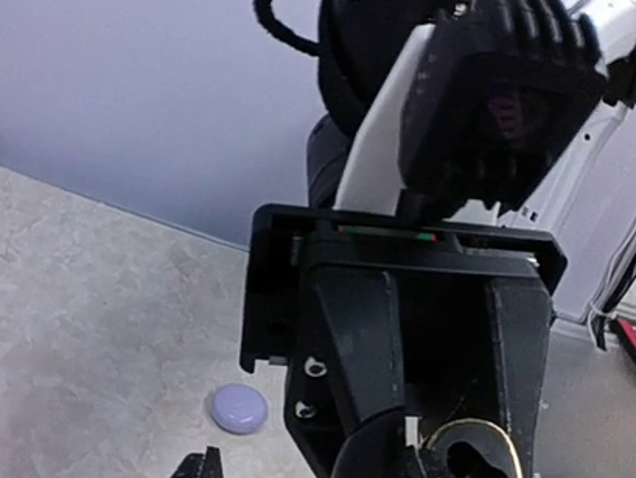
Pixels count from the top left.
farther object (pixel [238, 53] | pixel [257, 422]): pixel [238, 53]
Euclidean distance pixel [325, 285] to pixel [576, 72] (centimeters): 7.8
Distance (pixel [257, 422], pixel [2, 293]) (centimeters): 28.8
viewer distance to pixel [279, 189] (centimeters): 74.0
